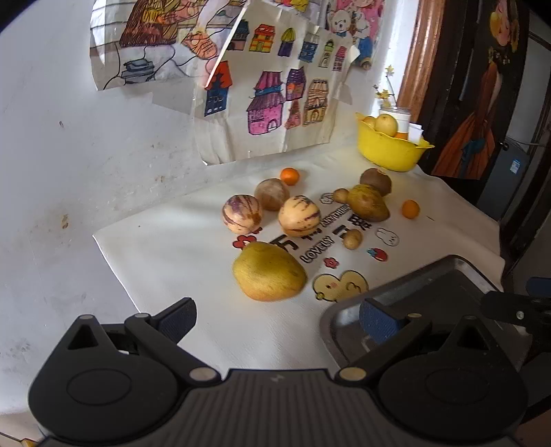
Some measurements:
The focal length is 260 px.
In this photo, of the white printed cloth at column 165, row 254 and the large yellow mango at column 268, row 272, the more distant one is the white printed cloth.
The estimated depth of the metal tray at column 444, row 265 from the camera is 32 cm.
Comparing the spot at pixel column 239, row 245 and the brown round fruit at column 272, row 194, the smaller distance from the camera belongs to the spot at pixel column 239, row 245.
The Euclidean distance from the large yellow mango at column 268, row 272 to the spot at pixel column 239, row 245 measures 9 cm.
The 3D distance between the white printed cloth at column 165, row 254 and the metal tray at column 444, row 265 comes to 38 cm.
